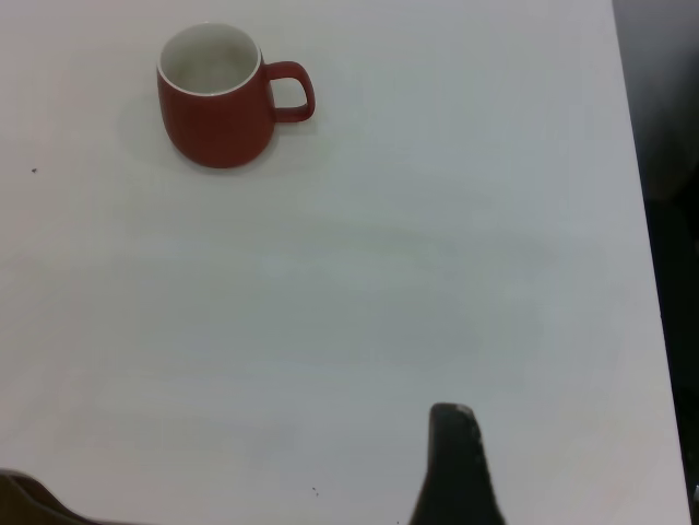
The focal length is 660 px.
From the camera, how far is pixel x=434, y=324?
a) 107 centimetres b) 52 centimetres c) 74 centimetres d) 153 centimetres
b) 52 centimetres
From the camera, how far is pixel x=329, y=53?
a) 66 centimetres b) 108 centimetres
a) 66 centimetres
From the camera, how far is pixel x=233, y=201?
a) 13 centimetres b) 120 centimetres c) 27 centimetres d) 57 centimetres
d) 57 centimetres
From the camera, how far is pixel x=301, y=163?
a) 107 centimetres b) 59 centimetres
b) 59 centimetres
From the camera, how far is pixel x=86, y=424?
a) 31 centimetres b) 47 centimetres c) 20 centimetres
b) 47 centimetres
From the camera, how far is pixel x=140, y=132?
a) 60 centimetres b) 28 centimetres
a) 60 centimetres
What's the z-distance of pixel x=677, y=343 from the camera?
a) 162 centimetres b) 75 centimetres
b) 75 centimetres
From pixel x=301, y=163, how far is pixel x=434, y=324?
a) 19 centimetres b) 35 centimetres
a) 19 centimetres
